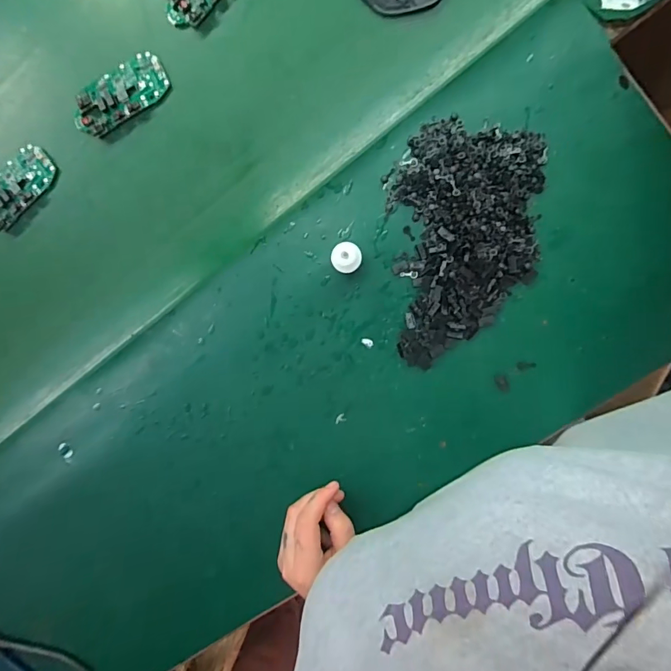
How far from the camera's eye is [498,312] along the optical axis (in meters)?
0.382

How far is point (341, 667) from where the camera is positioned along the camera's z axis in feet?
0.790

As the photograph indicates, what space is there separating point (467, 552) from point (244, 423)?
0.764ft

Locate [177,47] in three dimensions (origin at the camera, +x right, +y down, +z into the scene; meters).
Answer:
(-0.146, -0.266, 0.377)

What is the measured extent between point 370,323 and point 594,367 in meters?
0.194

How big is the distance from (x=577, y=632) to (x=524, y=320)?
0.245m

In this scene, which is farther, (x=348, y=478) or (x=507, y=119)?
(x=348, y=478)

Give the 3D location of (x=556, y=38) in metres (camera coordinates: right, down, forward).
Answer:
(0.178, -0.241, 0.349)

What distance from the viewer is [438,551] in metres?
0.272

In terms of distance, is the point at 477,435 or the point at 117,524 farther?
the point at 117,524

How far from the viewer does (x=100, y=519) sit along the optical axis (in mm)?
476

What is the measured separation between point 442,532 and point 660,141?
1.141 ft

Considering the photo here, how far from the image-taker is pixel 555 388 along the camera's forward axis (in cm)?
38.5

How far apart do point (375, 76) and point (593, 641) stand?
0.400 metres

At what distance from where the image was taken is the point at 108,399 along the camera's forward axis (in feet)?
1.400

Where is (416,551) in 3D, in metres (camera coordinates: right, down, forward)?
(0.051, 0.137, 0.281)

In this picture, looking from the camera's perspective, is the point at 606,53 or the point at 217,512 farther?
the point at 217,512

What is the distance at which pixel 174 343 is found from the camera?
407 mm

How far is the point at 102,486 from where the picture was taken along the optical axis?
464 millimetres

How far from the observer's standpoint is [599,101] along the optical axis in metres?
0.354

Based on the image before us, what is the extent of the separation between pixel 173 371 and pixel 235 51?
0.306m
